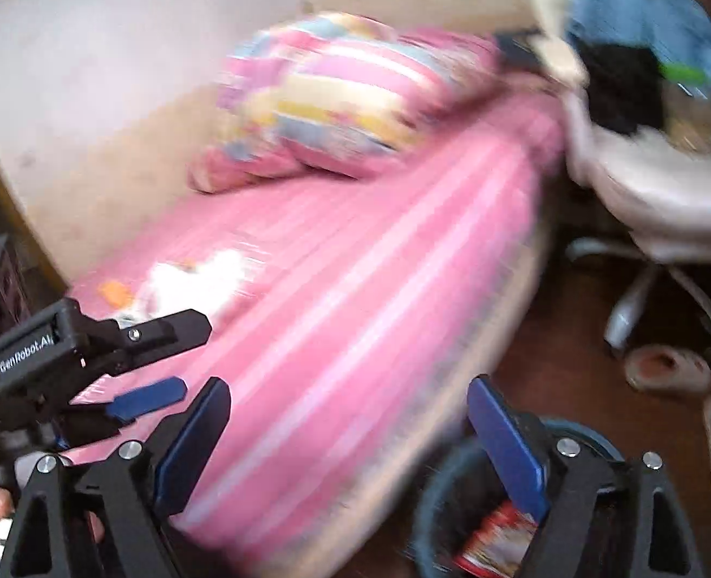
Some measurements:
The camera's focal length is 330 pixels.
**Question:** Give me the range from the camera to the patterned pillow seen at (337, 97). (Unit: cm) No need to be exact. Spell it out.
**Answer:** Fifty-nine centimetres

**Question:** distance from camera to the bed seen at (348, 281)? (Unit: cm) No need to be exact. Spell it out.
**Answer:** Forty-two centimetres

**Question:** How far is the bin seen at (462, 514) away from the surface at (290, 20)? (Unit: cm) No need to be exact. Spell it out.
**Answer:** Two hundred sixty-six centimetres

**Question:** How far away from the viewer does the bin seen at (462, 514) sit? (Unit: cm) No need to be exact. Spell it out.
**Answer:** Thirty-nine centimetres

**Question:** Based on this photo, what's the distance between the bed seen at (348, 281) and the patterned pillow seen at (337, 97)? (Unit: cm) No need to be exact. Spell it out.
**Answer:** Forty-one centimetres

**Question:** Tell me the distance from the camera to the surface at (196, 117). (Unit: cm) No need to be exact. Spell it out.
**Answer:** One hundred sixty-nine centimetres

